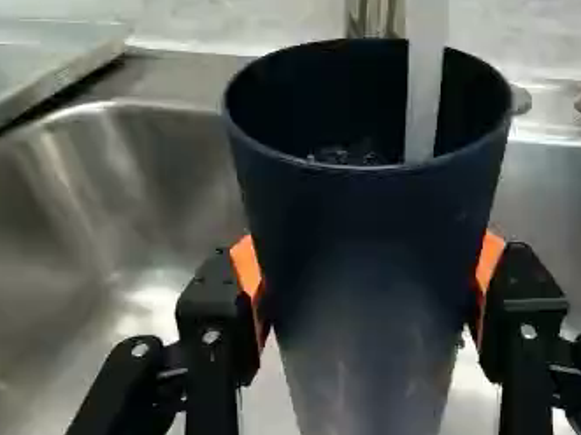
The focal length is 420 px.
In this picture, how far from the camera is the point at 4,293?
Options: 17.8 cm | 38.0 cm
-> 38.0 cm
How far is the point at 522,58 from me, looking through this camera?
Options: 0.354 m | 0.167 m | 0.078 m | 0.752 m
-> 0.354 m
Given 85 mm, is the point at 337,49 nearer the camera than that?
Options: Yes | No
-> No
